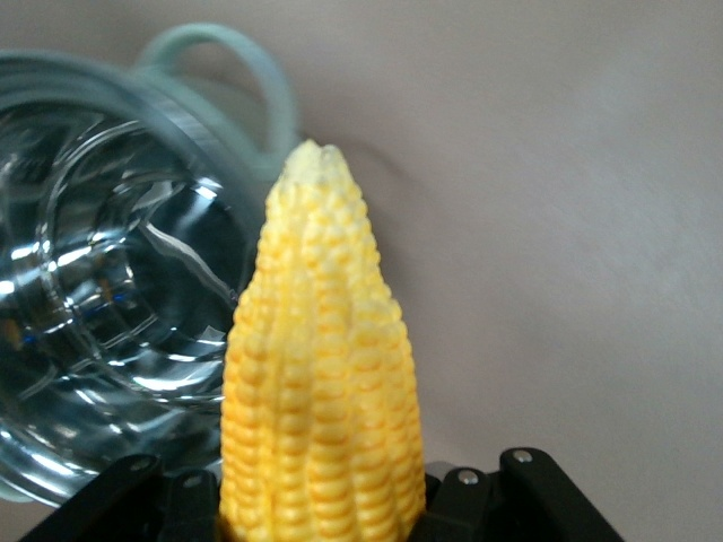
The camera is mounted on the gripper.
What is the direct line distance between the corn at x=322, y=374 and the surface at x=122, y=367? Around 10.8 in.
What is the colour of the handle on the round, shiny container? The handle is pale green.
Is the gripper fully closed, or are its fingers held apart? The gripper is partly open, with its fingers held apart around an object.
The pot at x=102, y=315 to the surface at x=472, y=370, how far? Around 10.6 in.
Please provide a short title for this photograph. Corn Held Beside a Metallic Pot
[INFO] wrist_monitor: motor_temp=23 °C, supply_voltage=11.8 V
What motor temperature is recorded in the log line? The recorded motor temperature is 23 °C.
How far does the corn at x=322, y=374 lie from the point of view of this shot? Around 3.6 in.
